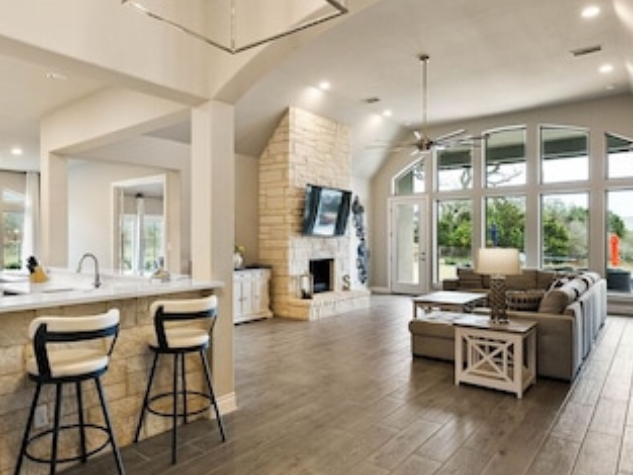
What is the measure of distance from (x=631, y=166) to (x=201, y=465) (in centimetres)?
889

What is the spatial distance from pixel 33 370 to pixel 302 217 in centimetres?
595

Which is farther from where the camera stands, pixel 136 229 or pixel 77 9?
pixel 136 229

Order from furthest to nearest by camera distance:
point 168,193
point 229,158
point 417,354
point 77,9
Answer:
point 168,193 → point 417,354 → point 229,158 → point 77,9

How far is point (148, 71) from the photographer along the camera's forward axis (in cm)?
302

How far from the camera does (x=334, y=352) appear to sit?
558 centimetres

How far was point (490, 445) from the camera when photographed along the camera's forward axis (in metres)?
3.22

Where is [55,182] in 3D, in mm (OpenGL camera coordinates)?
(-3243, 666, -5525)

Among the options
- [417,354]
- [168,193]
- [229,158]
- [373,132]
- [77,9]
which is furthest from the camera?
[373,132]

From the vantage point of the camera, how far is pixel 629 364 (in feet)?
17.9

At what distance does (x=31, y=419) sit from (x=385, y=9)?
183 inches

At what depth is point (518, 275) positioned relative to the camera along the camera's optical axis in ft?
24.8

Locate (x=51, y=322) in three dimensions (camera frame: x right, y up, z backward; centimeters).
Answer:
(-132, -42, -220)

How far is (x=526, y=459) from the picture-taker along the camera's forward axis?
3.04m

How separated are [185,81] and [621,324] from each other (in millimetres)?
7433

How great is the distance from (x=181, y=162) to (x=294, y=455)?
5.66 meters

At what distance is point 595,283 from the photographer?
6958 millimetres

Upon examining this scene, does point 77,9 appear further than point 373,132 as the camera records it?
No

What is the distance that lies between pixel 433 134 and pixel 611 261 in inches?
157

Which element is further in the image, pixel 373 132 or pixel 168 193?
pixel 373 132

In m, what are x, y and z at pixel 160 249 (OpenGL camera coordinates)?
(-2.88, -0.23, -8.38)

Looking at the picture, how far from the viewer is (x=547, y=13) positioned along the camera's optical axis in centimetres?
536

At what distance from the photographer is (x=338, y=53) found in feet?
20.1
